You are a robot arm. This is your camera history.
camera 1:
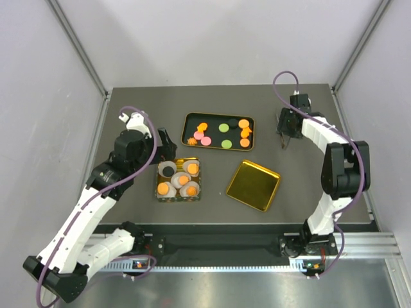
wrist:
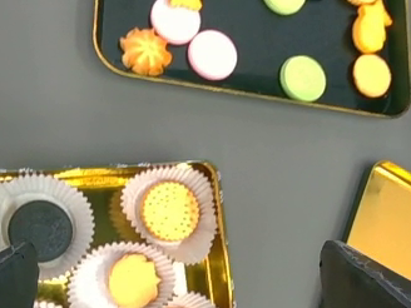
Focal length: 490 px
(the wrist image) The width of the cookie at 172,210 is 4.8 cm.
